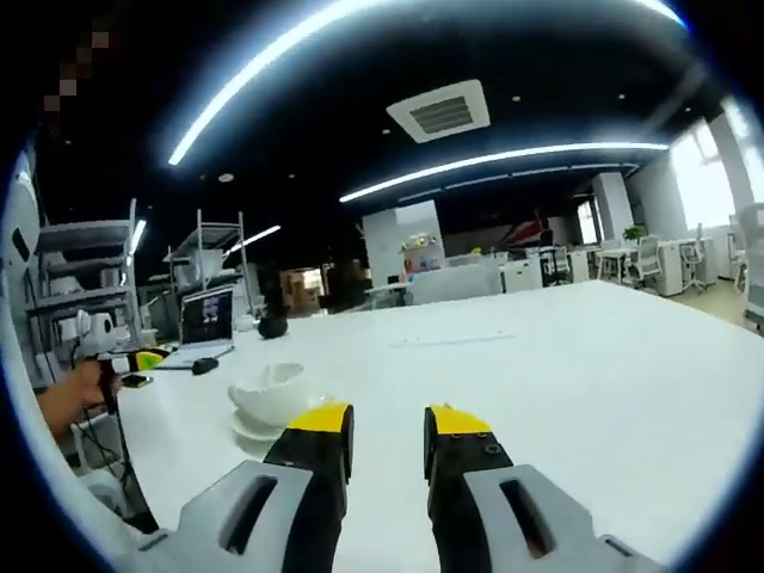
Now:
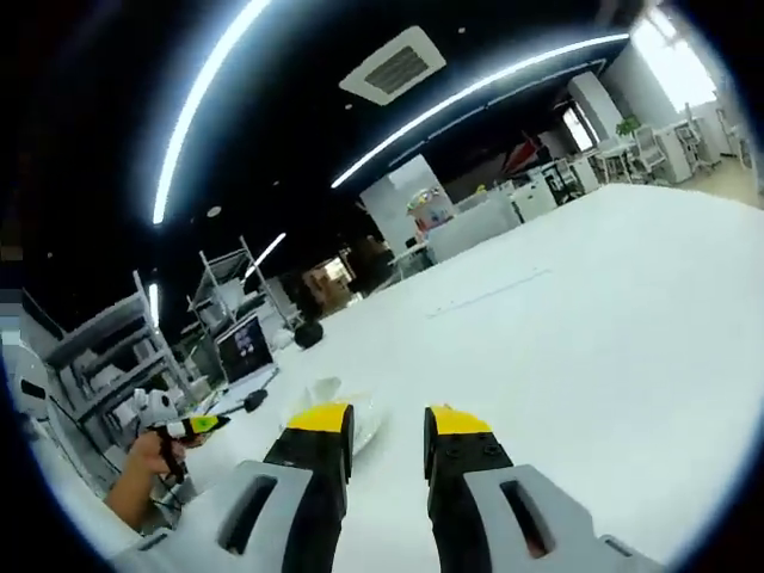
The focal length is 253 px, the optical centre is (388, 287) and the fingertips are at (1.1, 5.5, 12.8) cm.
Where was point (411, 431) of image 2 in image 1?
[371, 443]
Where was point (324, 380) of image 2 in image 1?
[286, 364]
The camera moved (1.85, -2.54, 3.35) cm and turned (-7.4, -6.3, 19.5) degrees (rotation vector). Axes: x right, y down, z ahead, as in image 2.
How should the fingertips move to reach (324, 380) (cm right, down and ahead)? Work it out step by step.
Same point in image 1: (286, 364)
Lens distortion: too large to triangulate
Depth by eye ≈ 31.3 cm
Right of the camera ≈ -8.5 cm
Down from the camera ≈ 12.3 cm
Offset = (right, down, depth) - fingertips = (-8.5, 12.3, 31.3) - (1.1, 5.5, 12.8) = (-9.6, 6.8, 18.5) cm
If I closed now, would that point be between the fingertips? no
